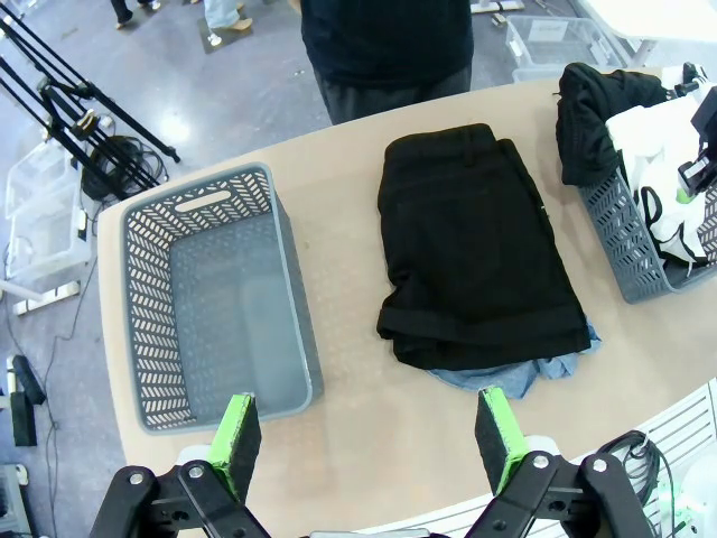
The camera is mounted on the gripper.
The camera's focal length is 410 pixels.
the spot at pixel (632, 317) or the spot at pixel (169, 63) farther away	the spot at pixel (169, 63)
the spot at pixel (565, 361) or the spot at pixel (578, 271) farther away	the spot at pixel (578, 271)
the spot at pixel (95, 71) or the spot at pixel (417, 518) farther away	the spot at pixel (95, 71)
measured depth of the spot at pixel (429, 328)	45.5 cm
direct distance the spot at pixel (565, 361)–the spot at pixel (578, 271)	14.9 cm
